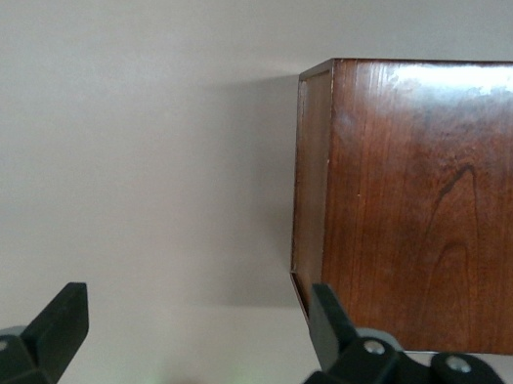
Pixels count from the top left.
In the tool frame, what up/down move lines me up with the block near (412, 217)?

down 1.0 in

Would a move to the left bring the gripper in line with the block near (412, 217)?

no

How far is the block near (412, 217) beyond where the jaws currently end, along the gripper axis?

10.4 in

